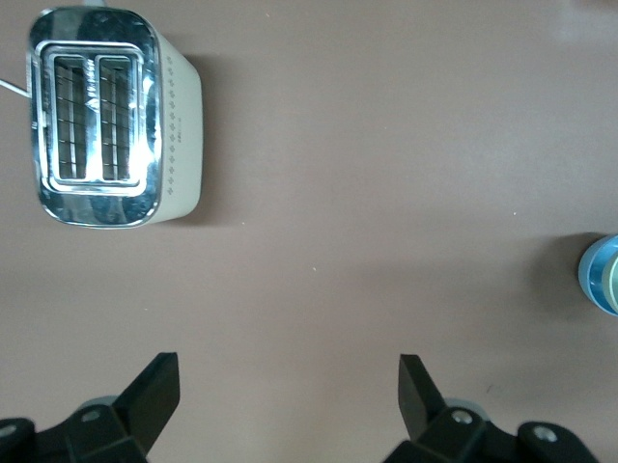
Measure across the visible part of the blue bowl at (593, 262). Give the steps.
Real size ≈ 10.1 cm
Opposite edges: (598, 241), (598, 306)
Size in the image = 306 − 241 = 65 px
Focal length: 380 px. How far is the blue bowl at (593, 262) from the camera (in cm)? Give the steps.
Depth = focal length × real size ÷ size in the image = 380 × 10.1 ÷ 65 = 59.0 cm
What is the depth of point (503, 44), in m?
0.58
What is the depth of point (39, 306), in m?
0.64
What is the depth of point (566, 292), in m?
0.63
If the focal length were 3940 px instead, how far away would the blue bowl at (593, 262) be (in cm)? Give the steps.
Depth = focal length × real size ÷ size in the image = 3940 × 10.1 ÷ 65 = 612.2 cm
